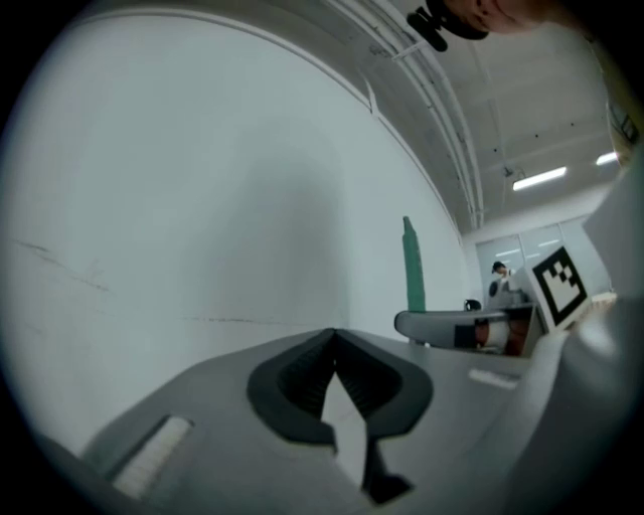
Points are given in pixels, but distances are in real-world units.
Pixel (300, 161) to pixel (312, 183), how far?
Just about 5.1 cm.

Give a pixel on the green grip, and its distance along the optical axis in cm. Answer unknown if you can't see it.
(413, 267), 17.3 cm

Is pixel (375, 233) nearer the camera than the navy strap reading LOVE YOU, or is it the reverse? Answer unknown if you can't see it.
unknown

